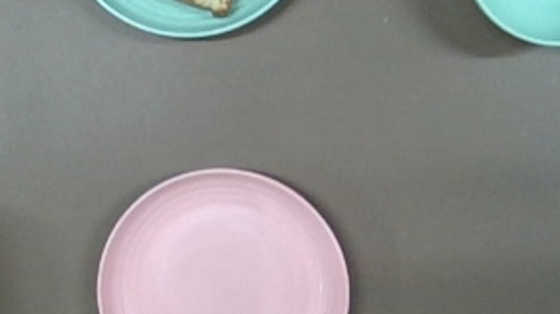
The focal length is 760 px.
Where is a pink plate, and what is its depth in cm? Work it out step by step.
Position in the image: (225, 275)
Opposite edges: (98, 292), (348, 292)
Span in pixels = 348 − 98 = 250 px
Actual span ≈ 20.0 cm
Distance = focal length × actual span / span in pixels = 760 × 20.0 / 250 = 60.8 cm
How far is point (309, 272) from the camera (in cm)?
61.0
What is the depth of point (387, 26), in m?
0.580
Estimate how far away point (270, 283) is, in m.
0.614
